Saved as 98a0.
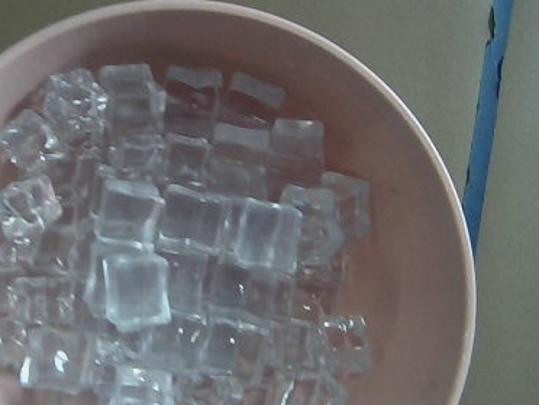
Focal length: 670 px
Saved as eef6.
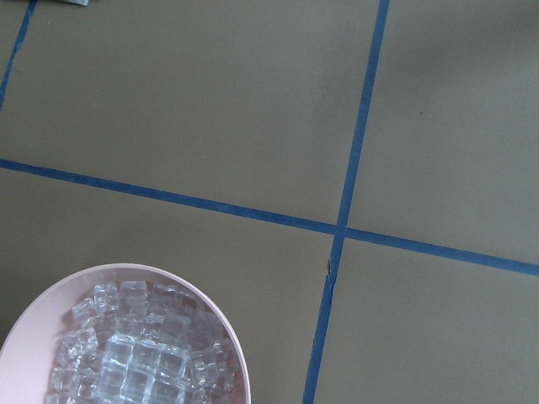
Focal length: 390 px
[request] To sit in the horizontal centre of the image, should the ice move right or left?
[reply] right
